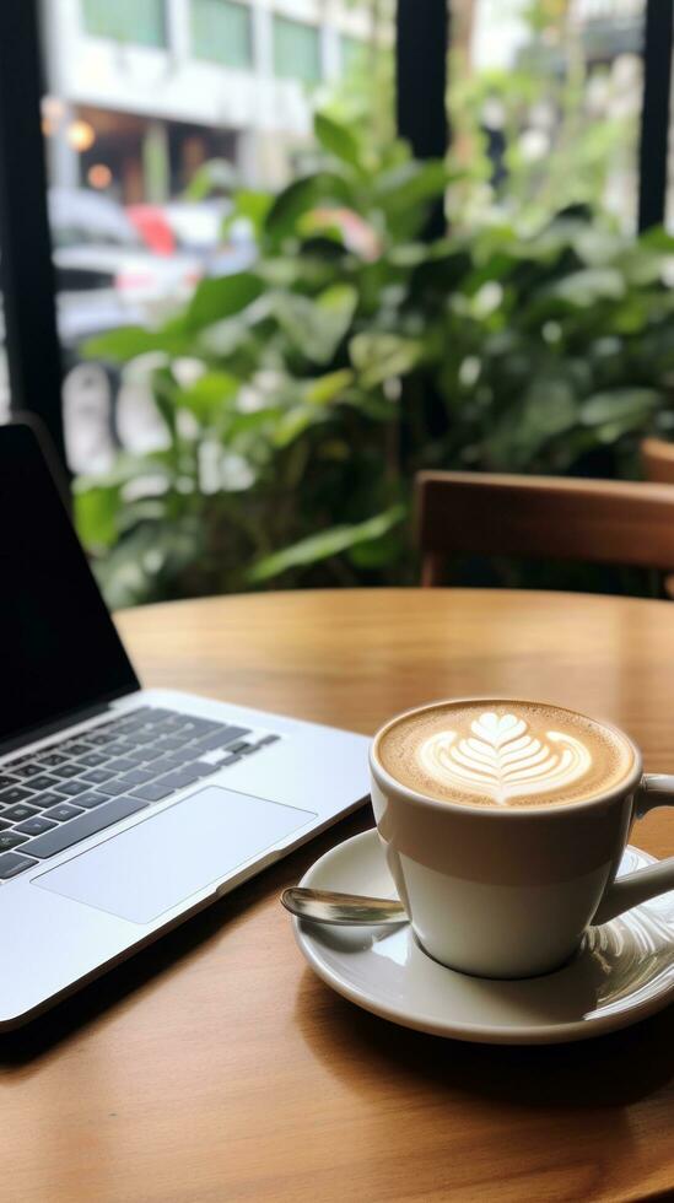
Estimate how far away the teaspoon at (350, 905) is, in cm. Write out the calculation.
Edges: (281, 901), (407, 918)
Actual size across the line of sight ≈ 5.3 cm
Apparent size = √((407 − 281)² + (918 − 901)²) = 127 px
Focal length ≈ 1070 px
Depth = focal length × actual size ÷ apparent size = 1070 × 5.3 ÷ 127 = 44.7 cm
